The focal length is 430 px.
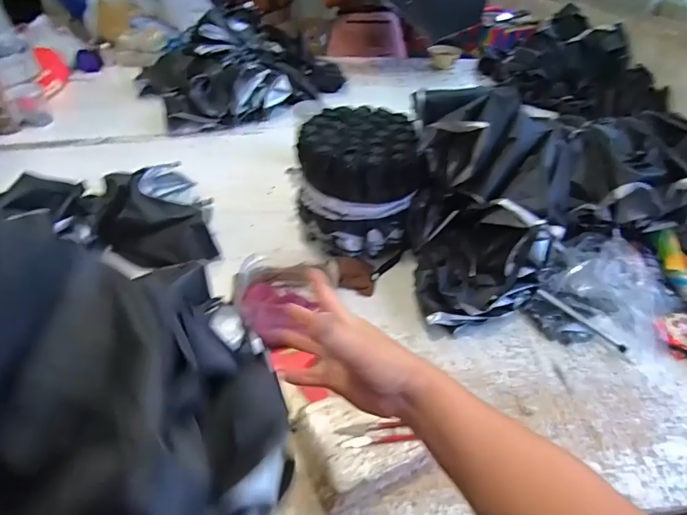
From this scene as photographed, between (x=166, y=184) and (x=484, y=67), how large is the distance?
5.391 feet

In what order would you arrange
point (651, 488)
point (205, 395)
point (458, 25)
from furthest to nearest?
point (458, 25)
point (651, 488)
point (205, 395)

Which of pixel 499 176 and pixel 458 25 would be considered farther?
pixel 458 25

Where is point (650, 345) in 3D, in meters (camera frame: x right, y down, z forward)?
(0.510, 0.146, 0.697)

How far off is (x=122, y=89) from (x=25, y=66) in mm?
284

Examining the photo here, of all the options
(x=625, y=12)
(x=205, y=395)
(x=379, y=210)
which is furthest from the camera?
(x=625, y=12)

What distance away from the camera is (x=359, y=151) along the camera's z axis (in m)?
0.754

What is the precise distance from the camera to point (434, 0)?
192.8cm

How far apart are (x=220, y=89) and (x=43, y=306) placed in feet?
4.291

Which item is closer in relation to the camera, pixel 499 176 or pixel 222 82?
pixel 499 176

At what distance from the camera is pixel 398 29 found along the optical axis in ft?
7.391

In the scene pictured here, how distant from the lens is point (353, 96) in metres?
1.724

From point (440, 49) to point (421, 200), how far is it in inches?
58.62

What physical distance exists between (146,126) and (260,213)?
78.6cm

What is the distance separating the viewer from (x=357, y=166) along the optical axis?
2.356ft

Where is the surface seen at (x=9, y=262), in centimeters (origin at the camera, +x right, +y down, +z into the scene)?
(-16.4, 0.2, 21.7)

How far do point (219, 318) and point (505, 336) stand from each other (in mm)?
478

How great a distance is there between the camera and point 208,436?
0.297m

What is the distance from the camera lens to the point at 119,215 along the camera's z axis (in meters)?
0.837

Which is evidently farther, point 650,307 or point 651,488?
point 650,307

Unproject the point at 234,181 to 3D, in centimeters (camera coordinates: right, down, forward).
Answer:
(-28.2, -19.8, 112.2)

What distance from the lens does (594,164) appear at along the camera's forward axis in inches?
30.52

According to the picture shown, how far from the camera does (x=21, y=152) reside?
1.207 meters
